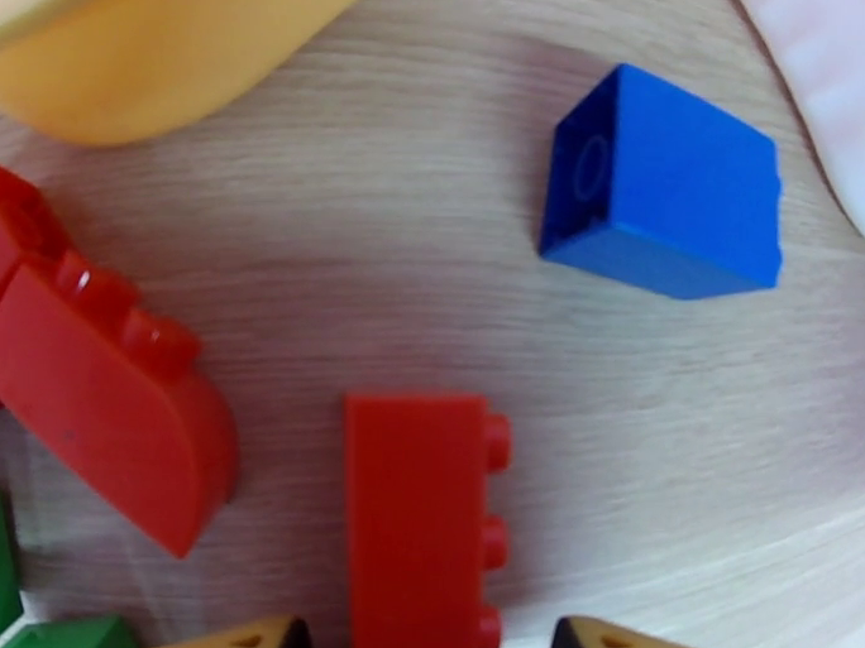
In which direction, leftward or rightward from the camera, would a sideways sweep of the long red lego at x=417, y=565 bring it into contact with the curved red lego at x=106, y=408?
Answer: leftward
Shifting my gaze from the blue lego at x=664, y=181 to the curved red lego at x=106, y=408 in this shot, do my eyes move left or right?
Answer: left
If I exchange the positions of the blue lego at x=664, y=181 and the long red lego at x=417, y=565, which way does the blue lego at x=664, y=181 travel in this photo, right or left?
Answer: left
